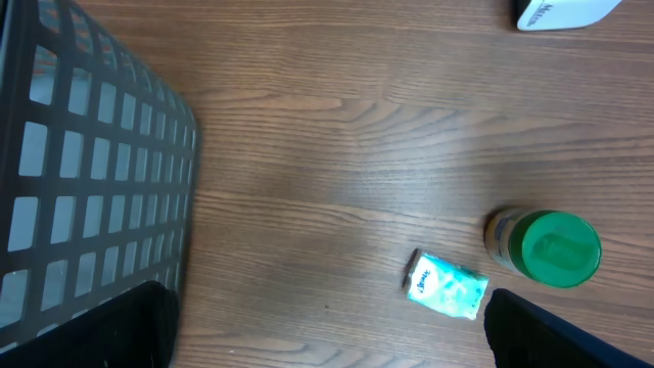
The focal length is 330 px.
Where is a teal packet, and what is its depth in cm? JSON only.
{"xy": [444, 286], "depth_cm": 34.3}
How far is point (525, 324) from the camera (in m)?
0.077
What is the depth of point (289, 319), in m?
0.383
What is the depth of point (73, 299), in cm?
19.7
